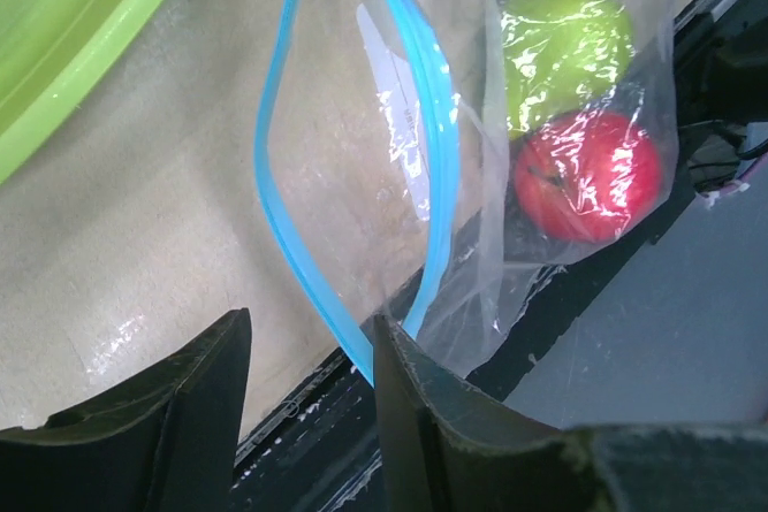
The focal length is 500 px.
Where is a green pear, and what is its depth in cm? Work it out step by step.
Pixel: (568, 50)
Opposite edges: (504, 61), (631, 54)
Size in pixels = sqrt((631 - 504)^2 + (61 - 54)^2) = 127 px
Physical size ≈ 6.5 cm
Distance = focal length * physical size / size in pixels = 500 * 6.5 / 127 = 25.6 cm
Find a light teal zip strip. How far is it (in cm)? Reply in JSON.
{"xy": [425, 58], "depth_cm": 15.9}
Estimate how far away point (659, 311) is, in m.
0.42
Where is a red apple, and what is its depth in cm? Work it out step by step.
Pixel: (588, 167)
Opposite edges: (546, 125), (630, 226)
Size in pixels = sqrt((630 - 546)^2 + (226 - 125)^2) = 131 px
Physical size ≈ 7.4 cm
Distance = focal length * physical size / size in pixels = 500 * 7.4 / 131 = 28.2 cm
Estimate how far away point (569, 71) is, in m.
0.26
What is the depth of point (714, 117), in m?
0.37
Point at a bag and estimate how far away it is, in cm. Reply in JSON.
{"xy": [507, 76], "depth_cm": 26.8}
